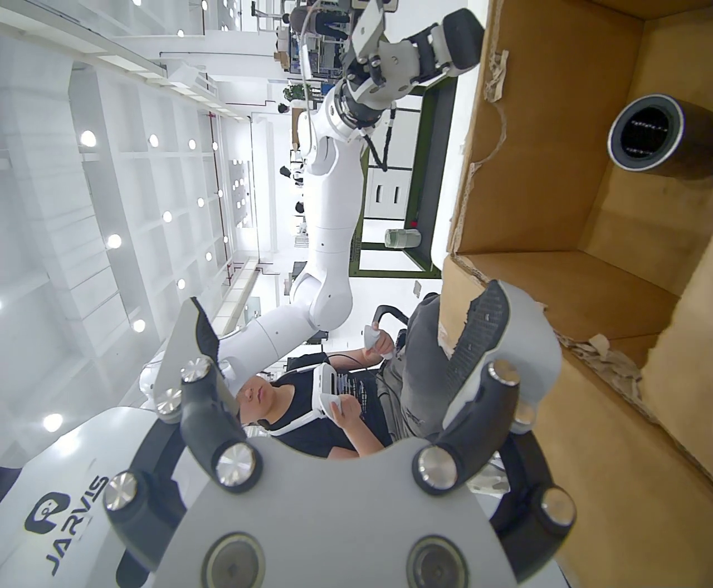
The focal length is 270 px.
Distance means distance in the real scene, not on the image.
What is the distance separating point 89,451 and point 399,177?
1845 mm

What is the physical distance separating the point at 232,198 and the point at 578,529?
8034 millimetres

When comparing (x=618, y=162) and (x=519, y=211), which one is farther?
(x=519, y=211)

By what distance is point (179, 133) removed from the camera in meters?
5.720

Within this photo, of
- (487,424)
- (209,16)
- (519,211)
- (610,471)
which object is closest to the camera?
(487,424)

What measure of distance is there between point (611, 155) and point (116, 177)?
20.388ft

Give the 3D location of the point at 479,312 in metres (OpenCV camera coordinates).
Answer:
(0.049, 0.011, 0.095)

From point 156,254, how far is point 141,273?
0.547 m

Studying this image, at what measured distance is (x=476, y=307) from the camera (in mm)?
98

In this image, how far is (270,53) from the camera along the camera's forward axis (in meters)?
4.518

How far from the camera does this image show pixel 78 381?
3929 millimetres

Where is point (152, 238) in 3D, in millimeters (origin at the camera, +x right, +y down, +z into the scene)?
(-3890, -914, 5260)

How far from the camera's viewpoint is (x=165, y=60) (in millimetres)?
4501

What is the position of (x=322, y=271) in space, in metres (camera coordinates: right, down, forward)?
(-0.042, -0.021, 0.478)

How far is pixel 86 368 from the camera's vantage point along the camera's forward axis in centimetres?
406.6

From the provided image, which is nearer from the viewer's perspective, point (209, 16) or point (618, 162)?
point (618, 162)

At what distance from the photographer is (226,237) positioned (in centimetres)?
736.7

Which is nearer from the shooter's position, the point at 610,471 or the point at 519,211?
the point at 610,471

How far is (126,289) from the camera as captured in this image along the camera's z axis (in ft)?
16.022

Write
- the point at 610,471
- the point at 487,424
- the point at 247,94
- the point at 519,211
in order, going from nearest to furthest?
1. the point at 487,424
2. the point at 610,471
3. the point at 519,211
4. the point at 247,94

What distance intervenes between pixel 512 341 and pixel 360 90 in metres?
0.305

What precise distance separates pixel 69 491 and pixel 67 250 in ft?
17.950

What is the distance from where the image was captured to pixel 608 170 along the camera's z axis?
239 millimetres
